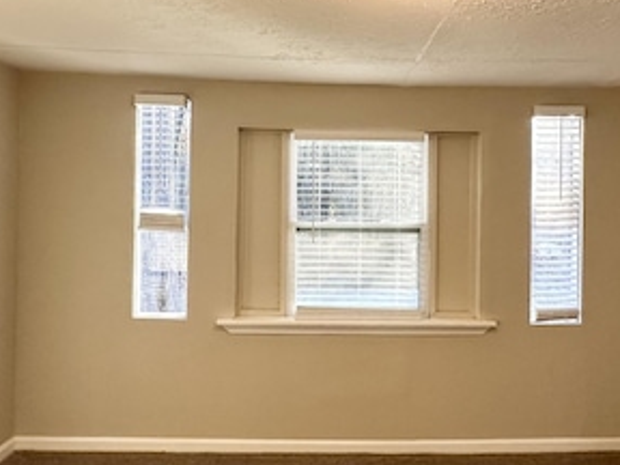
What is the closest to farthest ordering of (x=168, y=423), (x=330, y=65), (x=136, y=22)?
1. (x=136, y=22)
2. (x=330, y=65)
3. (x=168, y=423)

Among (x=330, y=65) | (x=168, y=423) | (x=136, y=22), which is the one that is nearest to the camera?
(x=136, y=22)

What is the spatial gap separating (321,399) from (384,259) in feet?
3.10

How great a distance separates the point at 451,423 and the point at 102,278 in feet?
7.60

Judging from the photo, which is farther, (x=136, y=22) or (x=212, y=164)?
(x=212, y=164)

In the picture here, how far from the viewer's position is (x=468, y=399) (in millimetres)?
3676

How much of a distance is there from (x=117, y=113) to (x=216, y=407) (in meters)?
1.89

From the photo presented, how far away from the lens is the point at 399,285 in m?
3.75

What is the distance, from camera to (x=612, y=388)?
366 centimetres

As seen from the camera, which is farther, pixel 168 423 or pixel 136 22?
pixel 168 423

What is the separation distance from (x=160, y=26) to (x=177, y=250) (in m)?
1.53

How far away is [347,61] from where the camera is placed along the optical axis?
3.02 meters

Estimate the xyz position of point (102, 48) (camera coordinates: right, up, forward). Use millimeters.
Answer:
(-1028, 923, 2943)

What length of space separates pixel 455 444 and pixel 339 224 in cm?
153

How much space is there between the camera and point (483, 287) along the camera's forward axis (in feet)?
12.0

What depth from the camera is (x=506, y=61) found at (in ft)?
9.75

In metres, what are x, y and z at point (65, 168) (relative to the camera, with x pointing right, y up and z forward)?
(-1.47, 0.39, 3.60)

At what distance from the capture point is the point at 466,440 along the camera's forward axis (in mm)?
3678

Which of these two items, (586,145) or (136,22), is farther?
(586,145)

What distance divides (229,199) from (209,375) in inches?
42.8

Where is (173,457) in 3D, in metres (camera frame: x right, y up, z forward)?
(-0.80, -1.32, 3.58)

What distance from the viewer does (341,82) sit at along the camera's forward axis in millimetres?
3559

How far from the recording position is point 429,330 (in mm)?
3653
